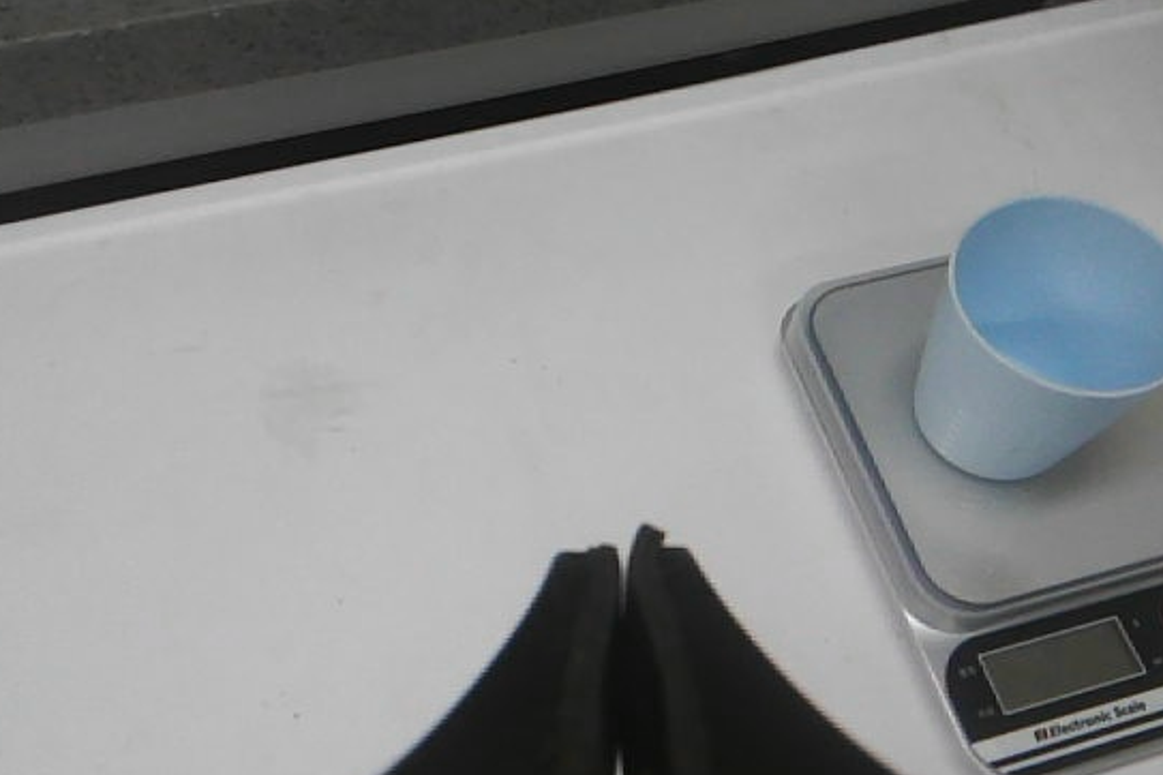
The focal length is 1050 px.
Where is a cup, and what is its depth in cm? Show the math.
Pixel: (1063, 317)
Edges: (916, 420), (1155, 238)
Span in the image = √((1155 - 916)² + (420 - 238)²) = 300 px
Real span ≈ 9.9 cm
Distance from the camera = focal length × real span / span in the image = 1050 × 9.9 / 300 = 34.6 cm
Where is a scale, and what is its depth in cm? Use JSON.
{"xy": [1106, 604], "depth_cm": 37.8}
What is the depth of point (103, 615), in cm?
38.4
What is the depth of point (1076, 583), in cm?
36.6
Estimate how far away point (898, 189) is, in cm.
50.3
